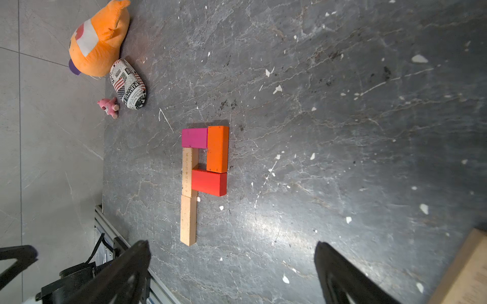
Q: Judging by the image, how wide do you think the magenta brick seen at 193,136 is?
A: 2.8 centimetres
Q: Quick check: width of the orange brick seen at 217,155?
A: 3.0 centimetres
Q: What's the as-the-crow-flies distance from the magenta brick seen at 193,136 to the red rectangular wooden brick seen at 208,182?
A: 7.1 centimetres
